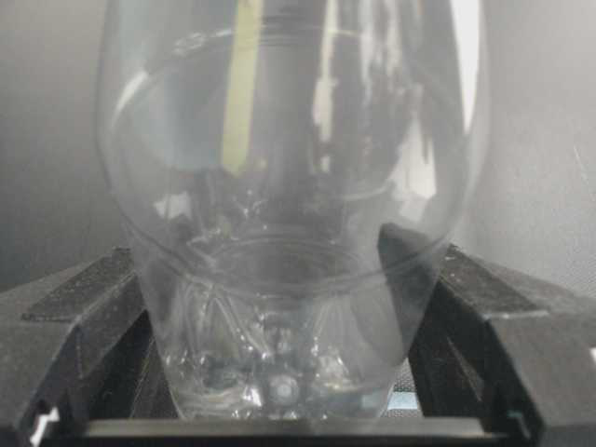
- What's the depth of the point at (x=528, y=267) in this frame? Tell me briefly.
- Close to 8 in.
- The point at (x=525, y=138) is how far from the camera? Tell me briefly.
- Close to 8 in.
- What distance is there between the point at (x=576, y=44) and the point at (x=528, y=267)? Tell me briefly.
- approx 3 in
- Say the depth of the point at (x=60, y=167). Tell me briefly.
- Approximately 7 in.
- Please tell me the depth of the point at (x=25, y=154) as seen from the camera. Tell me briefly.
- It's 7 in away.
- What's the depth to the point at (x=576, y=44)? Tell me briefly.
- About 8 in from the camera.
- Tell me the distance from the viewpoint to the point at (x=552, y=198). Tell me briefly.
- 8 in or so.
